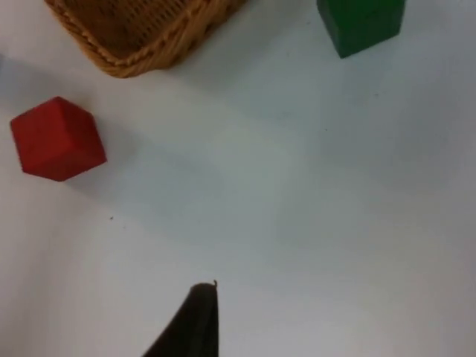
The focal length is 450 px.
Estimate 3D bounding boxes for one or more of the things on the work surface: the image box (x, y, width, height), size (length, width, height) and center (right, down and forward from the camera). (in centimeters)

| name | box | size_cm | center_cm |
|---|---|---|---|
| red cube | [10, 97, 97, 84] | [5.2, 4.9, 5.2] | [-14.8, -2.9, 38.7] |

